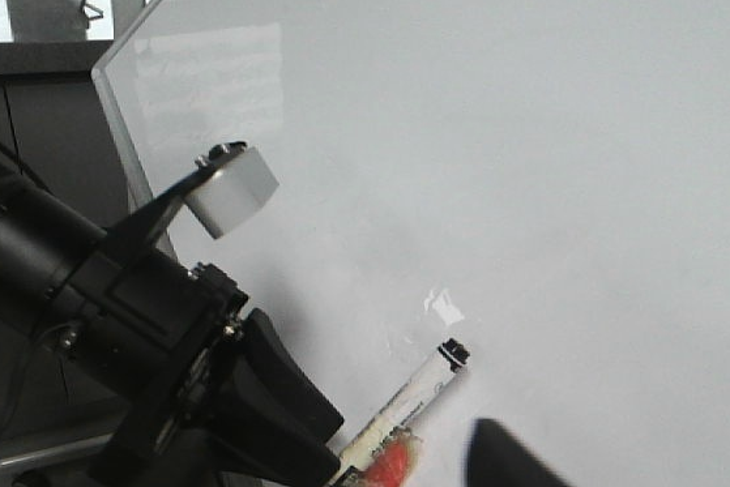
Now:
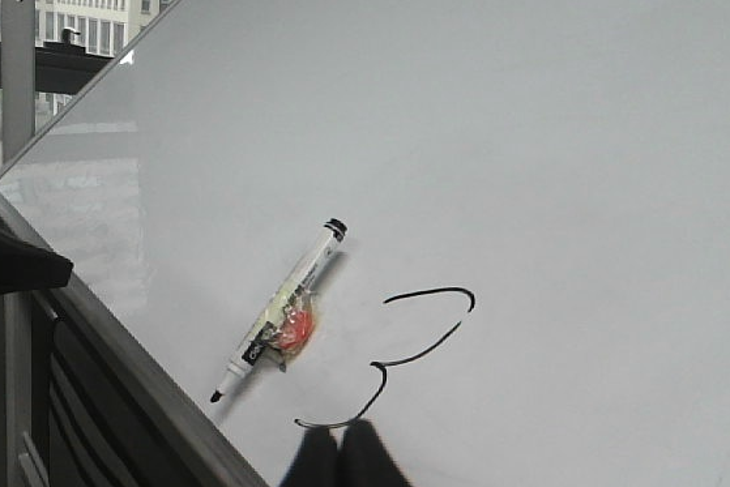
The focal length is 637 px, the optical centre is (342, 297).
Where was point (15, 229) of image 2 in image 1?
[120, 152]
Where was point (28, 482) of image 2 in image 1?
hidden
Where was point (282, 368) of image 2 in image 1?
out of view
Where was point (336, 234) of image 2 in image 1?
[452, 366]
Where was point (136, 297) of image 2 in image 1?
hidden
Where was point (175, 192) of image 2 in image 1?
[277, 172]
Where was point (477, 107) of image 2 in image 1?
[695, 186]
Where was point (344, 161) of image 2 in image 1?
[482, 208]
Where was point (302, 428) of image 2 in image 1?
out of view
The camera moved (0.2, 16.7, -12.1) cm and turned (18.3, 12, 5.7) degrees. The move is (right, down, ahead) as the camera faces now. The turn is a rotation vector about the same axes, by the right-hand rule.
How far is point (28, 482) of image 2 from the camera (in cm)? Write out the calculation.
Same point in image 1: hidden, so can't triangulate
Depth by eye ≈ 99.1 cm
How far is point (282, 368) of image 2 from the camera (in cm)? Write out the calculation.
Same point in image 1: out of view, so can't triangulate
Depth by eye ≈ 39.8 cm
